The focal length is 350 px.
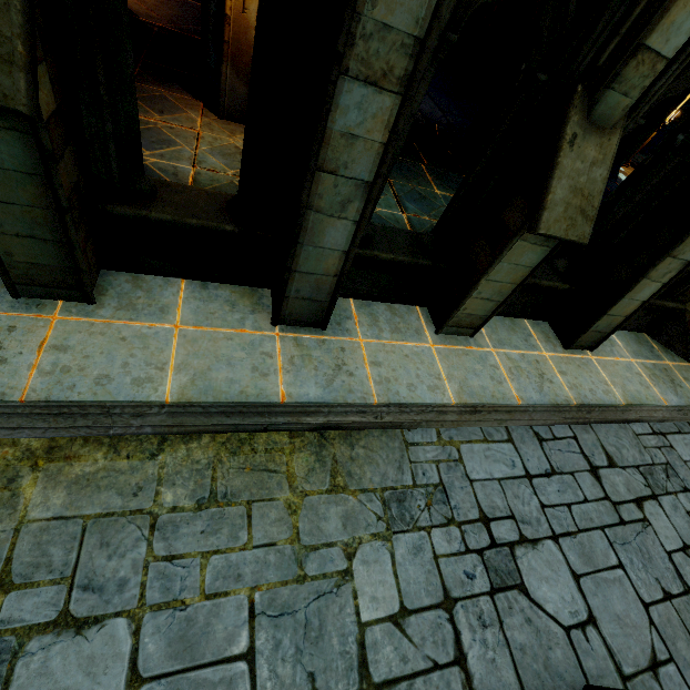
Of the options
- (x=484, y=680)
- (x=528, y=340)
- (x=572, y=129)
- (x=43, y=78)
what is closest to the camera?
(x=43, y=78)

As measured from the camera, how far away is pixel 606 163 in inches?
147

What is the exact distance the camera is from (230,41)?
5204 mm

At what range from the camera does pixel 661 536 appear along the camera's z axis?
15.7 feet

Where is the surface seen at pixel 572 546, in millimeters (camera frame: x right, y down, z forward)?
(2719, 2402, 4252)

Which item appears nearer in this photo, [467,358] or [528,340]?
[467,358]

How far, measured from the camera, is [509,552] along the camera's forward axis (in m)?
3.94

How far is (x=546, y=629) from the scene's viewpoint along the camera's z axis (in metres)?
3.58

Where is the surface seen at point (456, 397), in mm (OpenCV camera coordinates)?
(1467, 693, 4681)

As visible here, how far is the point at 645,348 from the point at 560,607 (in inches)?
226

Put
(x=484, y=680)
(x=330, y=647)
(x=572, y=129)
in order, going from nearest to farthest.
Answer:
(x=330, y=647), (x=484, y=680), (x=572, y=129)

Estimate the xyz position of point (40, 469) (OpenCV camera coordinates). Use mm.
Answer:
(-2597, 1064, 3011)

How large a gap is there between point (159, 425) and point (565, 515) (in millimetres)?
4890

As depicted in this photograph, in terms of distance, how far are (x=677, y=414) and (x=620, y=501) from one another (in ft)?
9.60

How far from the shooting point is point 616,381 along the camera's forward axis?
6139mm

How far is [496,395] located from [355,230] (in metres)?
3.04

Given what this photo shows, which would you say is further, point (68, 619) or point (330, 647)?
point (330, 647)

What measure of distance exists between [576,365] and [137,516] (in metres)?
6.53

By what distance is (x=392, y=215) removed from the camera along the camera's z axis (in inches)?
232

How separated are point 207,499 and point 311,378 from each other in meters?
1.59

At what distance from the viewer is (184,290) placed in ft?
14.1

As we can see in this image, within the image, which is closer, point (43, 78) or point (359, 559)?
point (43, 78)

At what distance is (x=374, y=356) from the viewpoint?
465 cm
